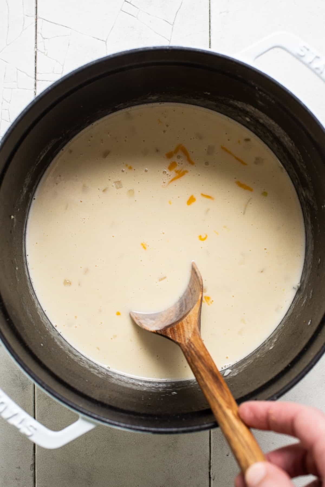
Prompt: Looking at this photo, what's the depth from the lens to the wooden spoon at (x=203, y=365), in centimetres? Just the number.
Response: 48.5

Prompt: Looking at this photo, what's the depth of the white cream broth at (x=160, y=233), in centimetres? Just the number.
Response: 56.5

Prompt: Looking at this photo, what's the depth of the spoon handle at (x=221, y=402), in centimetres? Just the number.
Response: 45.6

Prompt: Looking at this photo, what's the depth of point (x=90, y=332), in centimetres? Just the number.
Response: 56.5

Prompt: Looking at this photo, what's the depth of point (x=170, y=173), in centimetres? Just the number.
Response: 57.1

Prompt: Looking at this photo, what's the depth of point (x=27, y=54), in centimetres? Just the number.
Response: 55.7

